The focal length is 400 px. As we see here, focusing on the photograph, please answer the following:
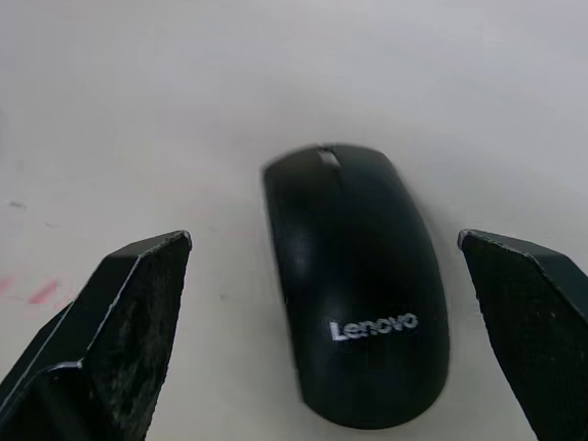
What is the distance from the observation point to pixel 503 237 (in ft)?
0.297

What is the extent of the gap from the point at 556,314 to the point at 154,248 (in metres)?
0.071

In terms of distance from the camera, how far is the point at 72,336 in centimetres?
5.7

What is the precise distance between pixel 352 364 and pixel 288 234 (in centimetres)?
5.4

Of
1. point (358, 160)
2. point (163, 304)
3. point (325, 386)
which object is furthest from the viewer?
point (358, 160)

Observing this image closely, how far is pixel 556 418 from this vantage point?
6.6 cm

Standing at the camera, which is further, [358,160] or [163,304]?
[358,160]

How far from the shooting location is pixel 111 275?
0.066 m

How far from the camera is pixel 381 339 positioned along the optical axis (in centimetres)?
12.7

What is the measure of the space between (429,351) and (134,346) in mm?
97

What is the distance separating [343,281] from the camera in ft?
0.443

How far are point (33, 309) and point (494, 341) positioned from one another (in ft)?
0.561

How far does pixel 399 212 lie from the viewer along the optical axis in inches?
6.26

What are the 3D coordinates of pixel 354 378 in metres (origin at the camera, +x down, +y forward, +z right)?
(0.049, 0.126, 0.019)

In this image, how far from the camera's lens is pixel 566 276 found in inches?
2.68

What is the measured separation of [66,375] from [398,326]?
9.9 cm

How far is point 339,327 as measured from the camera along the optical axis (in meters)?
0.129

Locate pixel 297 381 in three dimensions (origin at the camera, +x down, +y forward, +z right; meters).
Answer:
(0.058, 0.147, 0.001)

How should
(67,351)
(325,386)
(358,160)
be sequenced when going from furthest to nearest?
(358,160)
(325,386)
(67,351)

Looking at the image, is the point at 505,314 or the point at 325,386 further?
the point at 325,386

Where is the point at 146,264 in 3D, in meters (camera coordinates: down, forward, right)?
(0.008, 0.072, -0.026)

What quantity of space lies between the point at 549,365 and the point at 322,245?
85 mm
